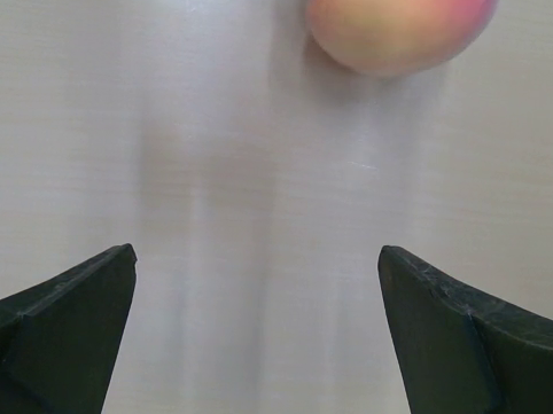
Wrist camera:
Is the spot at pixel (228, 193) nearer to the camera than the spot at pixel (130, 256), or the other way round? The spot at pixel (130, 256)
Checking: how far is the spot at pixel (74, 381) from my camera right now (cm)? About 10.5 centimetres
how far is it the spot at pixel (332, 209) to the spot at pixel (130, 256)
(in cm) About 12.3 centimetres
